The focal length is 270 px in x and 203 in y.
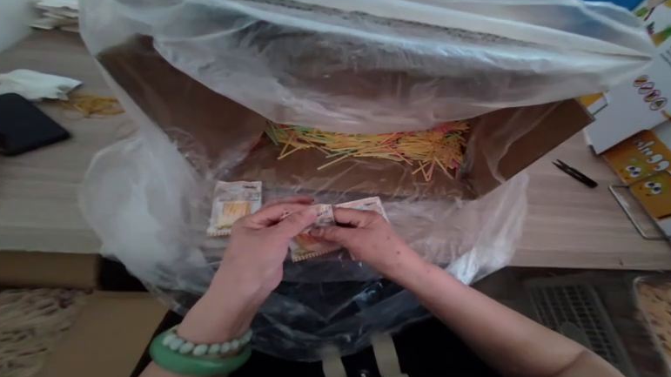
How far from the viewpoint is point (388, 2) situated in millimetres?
163

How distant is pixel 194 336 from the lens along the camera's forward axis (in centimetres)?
24.3

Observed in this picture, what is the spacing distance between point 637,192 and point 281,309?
73.6cm

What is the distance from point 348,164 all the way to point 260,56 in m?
0.308

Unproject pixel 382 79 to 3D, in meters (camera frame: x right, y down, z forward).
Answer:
(0.028, -0.085, 0.153)

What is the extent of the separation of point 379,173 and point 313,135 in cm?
15.2

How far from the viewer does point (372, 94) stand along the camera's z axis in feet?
0.543

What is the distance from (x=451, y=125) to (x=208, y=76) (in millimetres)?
424

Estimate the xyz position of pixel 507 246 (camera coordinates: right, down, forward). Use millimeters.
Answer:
(253, 114, 366)

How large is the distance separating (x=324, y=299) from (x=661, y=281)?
0.931 m

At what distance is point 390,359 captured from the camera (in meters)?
0.313

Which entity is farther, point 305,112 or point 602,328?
point 602,328

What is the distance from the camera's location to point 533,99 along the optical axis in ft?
0.588

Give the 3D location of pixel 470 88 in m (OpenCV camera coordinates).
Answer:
(0.088, -0.087, 0.162)

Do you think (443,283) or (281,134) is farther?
(281,134)

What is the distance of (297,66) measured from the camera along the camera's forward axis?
0.493 ft

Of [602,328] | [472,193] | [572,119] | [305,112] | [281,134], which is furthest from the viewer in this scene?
[602,328]

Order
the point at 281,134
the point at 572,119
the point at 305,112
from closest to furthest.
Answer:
1. the point at 305,112
2. the point at 572,119
3. the point at 281,134

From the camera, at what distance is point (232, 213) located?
0.404 metres

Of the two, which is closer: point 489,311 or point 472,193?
point 489,311

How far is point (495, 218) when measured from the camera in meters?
0.367

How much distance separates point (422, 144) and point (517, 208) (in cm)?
21.3

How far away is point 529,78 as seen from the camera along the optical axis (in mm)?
157
